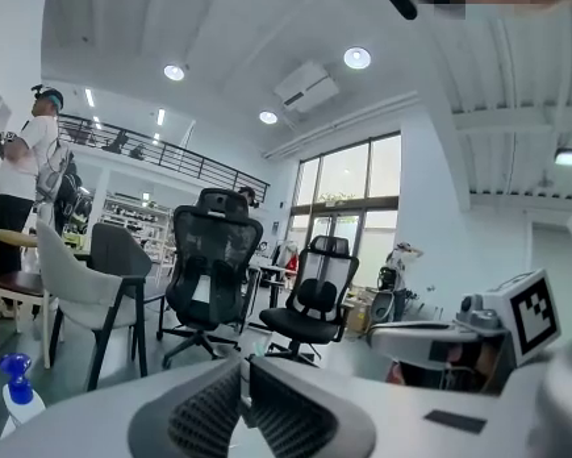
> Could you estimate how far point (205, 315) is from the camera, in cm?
It's about 98.3 cm away.
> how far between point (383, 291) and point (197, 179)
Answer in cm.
Approximately 524.6 cm.
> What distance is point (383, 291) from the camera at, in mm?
Depth: 2658 mm.
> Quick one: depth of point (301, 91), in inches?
163.6 in or so.
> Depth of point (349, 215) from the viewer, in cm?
About 472.1 cm from the camera.
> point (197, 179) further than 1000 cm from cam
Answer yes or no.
No.
